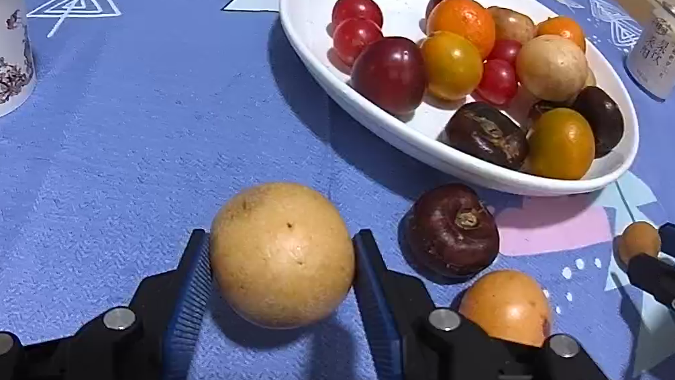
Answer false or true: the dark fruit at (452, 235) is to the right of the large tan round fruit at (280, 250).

true

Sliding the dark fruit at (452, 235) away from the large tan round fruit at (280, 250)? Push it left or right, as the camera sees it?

right

